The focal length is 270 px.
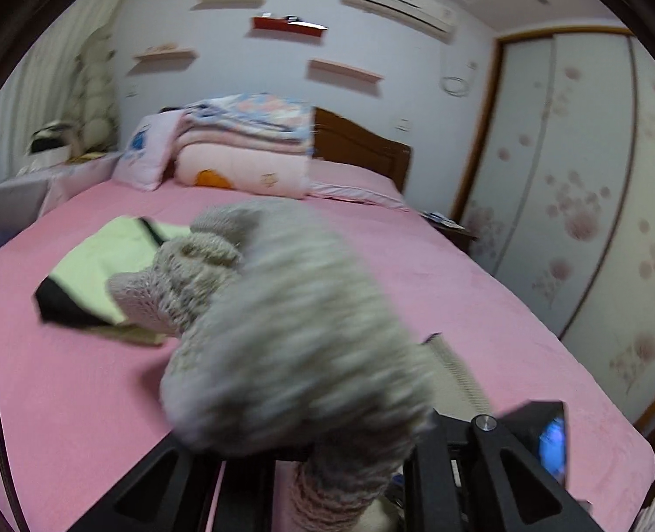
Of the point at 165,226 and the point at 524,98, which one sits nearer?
the point at 165,226

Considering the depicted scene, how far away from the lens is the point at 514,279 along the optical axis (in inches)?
55.09

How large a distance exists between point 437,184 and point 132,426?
2217 millimetres

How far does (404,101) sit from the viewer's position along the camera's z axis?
1.634 metres

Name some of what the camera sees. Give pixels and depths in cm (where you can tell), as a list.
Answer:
- pillow (248, 152): 105.5 cm
- knit (292, 336)

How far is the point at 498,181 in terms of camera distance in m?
1.621

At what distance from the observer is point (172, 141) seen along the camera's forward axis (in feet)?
3.073

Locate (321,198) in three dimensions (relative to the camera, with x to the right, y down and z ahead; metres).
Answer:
(-0.033, -0.351, 1.375)

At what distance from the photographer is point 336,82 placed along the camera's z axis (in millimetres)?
1524

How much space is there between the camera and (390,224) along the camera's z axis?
1.171m

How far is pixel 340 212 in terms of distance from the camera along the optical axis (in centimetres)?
118.1

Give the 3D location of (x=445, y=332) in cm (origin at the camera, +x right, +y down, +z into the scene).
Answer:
(23.5, 13.0, 48.7)

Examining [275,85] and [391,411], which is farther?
[275,85]

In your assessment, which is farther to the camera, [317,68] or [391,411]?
[317,68]

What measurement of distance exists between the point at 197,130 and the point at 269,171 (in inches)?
15.17

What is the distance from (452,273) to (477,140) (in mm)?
1654

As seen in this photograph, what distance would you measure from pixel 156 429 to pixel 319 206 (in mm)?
1094

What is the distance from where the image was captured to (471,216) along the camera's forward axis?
1921mm
